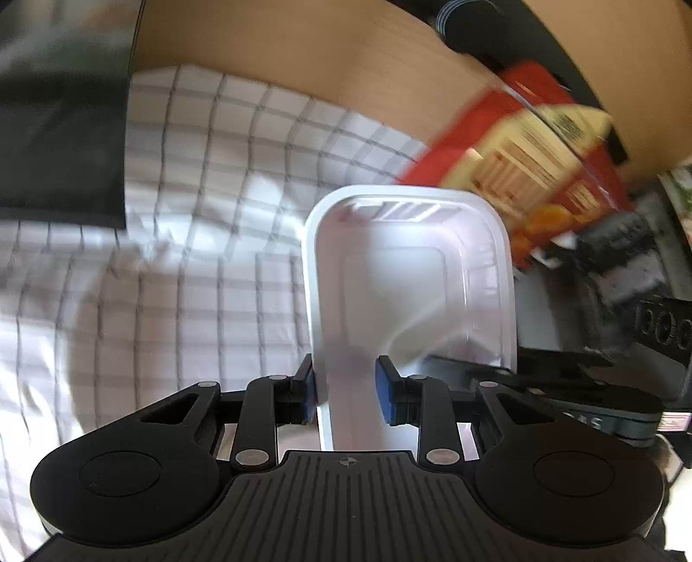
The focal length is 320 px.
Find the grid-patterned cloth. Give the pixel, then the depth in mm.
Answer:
[207,268], 346 mm

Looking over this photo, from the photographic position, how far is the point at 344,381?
0.518 feet

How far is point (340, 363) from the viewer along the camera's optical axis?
0.159 meters

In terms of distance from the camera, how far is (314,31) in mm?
217

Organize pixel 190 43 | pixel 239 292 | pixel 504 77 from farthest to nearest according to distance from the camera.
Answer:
1. pixel 239 292
2. pixel 190 43
3. pixel 504 77

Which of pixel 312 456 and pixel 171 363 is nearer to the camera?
pixel 312 456

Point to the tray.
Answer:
(406, 302)

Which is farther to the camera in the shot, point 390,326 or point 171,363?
point 171,363

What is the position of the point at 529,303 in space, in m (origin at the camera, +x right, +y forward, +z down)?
(0.348, 0.547, 0.033)

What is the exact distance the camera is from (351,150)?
14.80 inches

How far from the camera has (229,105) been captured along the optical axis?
271mm

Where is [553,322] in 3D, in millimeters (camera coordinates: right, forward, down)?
(376, 500, 66)

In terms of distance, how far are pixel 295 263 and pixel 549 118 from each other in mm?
332

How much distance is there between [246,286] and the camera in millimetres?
366

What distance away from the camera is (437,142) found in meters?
0.238

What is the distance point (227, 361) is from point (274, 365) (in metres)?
0.054

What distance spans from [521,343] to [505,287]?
0.477m

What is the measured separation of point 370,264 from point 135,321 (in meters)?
0.258

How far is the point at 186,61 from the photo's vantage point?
0.213 metres
